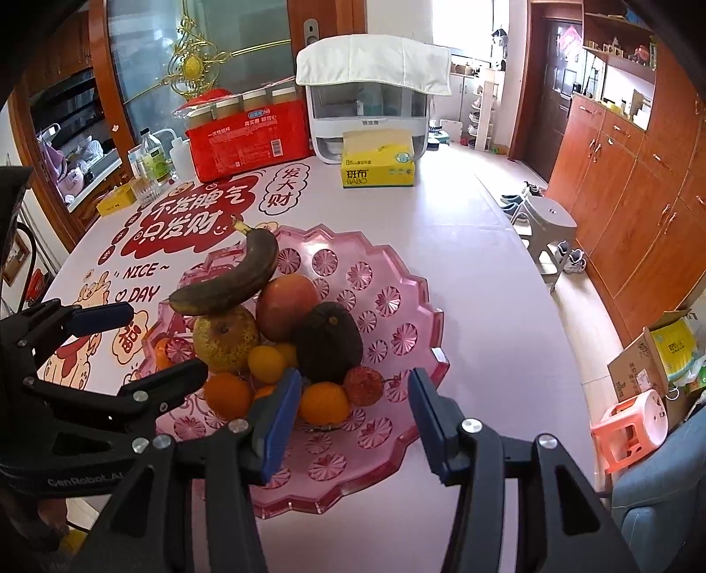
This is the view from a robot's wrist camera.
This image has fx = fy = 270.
Question: Say which is more distant from the camera: the surface at (124, 360) or the surface at (384, 458).
A: the surface at (124, 360)
B: the surface at (384, 458)
Answer: A: the surface at (124, 360)

Question: Say which is more distant from the camera: the surface at (341, 287) or the surface at (468, 168).
A: the surface at (341, 287)
B: the surface at (468, 168)
Answer: B: the surface at (468, 168)

Question: Say which is more distant from the camera: the surface at (185, 126) or the surface at (310, 505).
A: the surface at (185, 126)
B: the surface at (310, 505)
Answer: A: the surface at (185, 126)

Question: How much distance separates the camera from the surface at (130, 368)?
A: 25.8 centimetres
B: 13.9 centimetres
Answer: A: 25.8 centimetres

